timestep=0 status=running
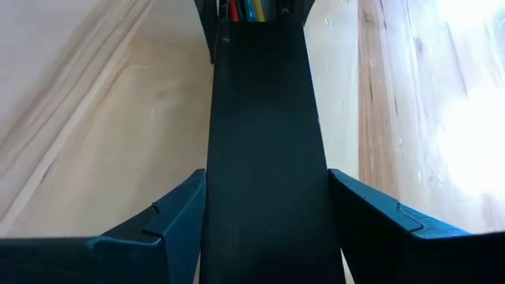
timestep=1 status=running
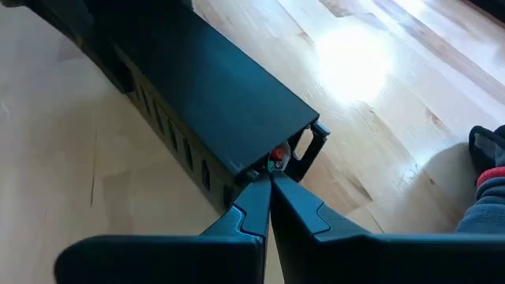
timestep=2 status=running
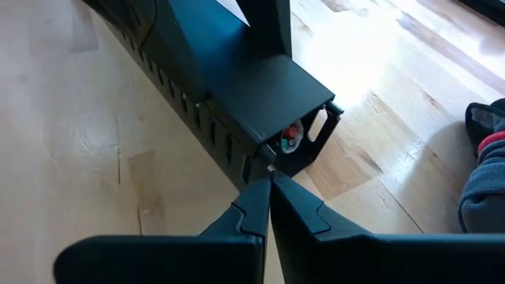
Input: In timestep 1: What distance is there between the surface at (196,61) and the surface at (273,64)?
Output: roughly 8.8 centimeters
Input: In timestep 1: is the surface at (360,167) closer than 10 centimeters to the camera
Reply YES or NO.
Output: NO
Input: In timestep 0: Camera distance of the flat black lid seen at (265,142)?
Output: That's 10.4 centimeters.
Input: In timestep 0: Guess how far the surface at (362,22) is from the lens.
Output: It's roughly 23.0 centimeters from the lens.
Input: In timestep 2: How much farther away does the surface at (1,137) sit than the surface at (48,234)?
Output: Just about 2.4 centimeters.
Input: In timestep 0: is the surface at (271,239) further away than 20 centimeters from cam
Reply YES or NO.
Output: NO
